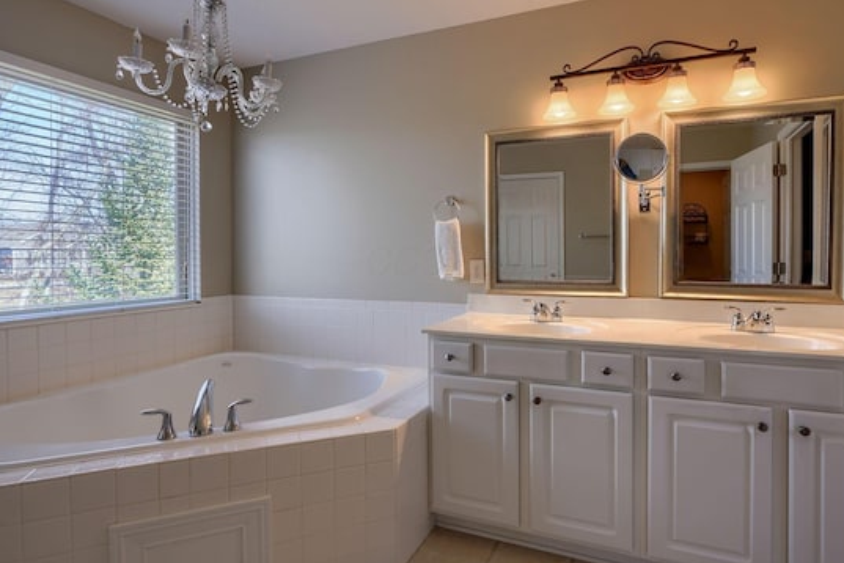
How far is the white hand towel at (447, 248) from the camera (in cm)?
239.3
